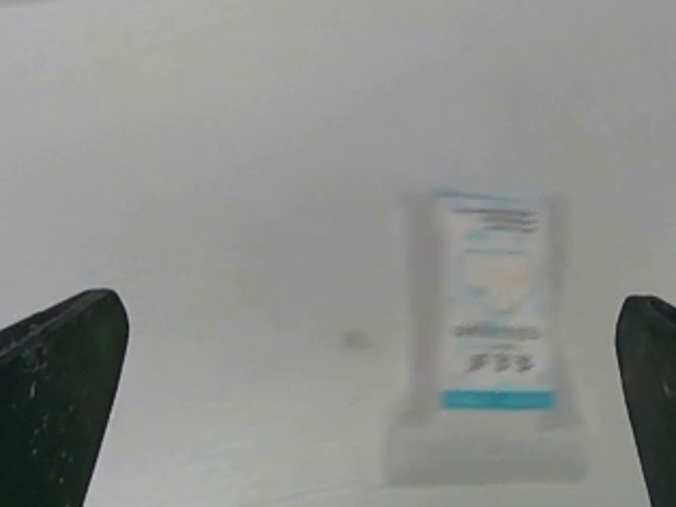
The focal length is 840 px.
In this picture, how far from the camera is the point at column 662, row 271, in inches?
It's about 19.6 inches away.
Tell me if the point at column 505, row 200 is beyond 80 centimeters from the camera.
No
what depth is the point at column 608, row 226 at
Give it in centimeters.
Maybe 50.4 centimeters.
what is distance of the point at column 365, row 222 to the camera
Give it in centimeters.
About 49.3 centimeters.
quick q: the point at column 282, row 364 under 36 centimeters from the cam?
No
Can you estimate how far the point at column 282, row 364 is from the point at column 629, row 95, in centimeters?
~28.6 centimeters
